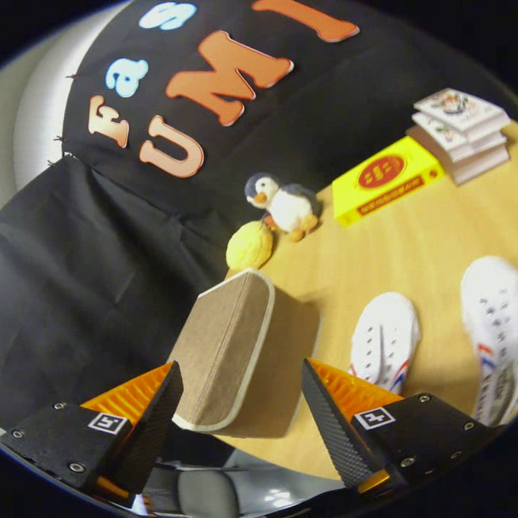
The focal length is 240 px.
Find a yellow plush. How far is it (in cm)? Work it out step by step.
Location: (249, 249)
Edges: (227, 248), (272, 242)
Size in the image = √((272 - 227)² + (248 - 242)²) = 45 px
Real size ≈ 13.6 cm
Distance from the camera = focal length · real size / size in the image = 240 · 13.6 / 45 = 72.5 cm
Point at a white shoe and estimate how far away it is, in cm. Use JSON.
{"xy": [386, 335], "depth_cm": 22.9}
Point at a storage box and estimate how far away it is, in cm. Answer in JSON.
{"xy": [249, 333], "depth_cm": 29.8}
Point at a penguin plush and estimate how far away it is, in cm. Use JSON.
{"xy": [291, 203], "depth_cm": 57.3}
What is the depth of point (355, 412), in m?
0.074
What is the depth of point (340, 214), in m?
0.462
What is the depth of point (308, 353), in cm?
33.8
